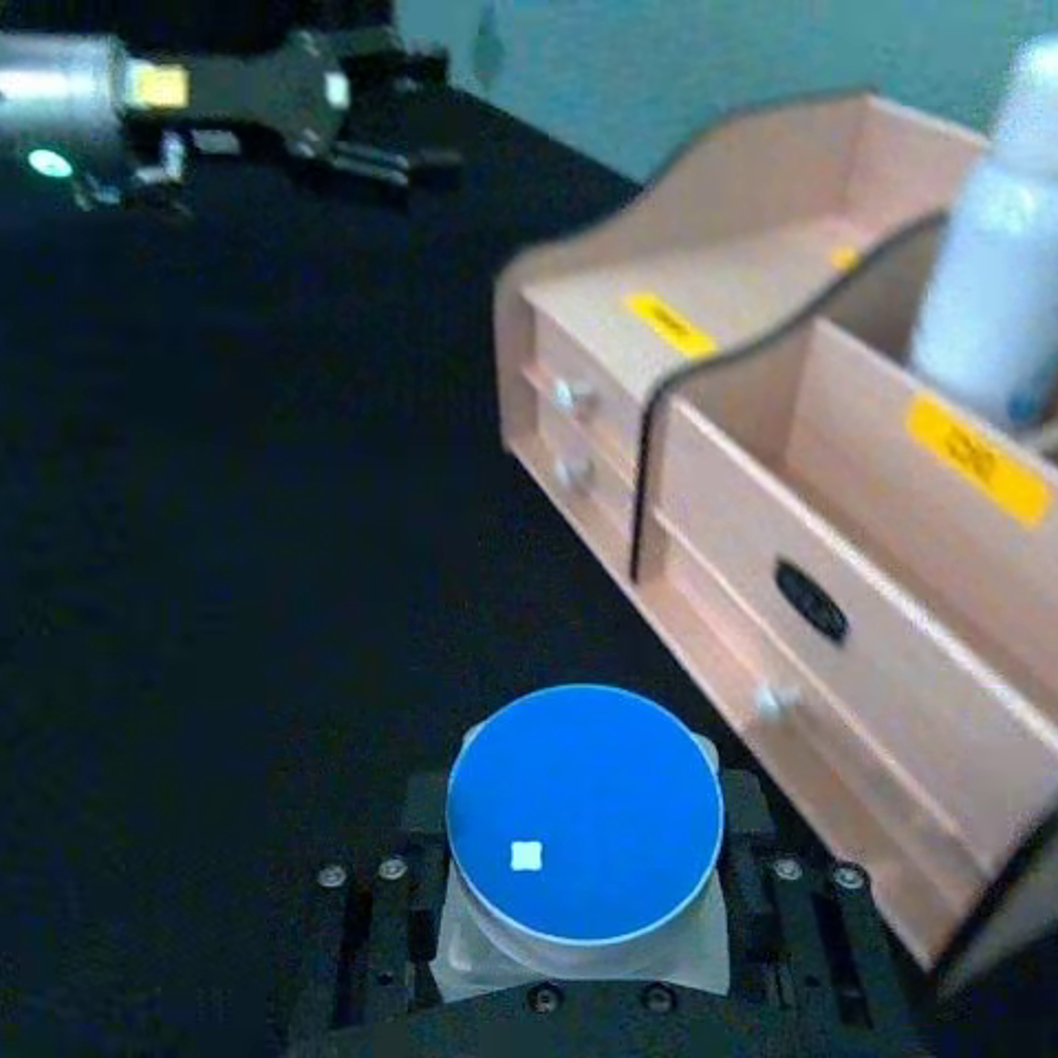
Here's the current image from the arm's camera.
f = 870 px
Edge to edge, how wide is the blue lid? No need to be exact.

4 centimetres

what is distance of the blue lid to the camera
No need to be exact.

14 centimetres

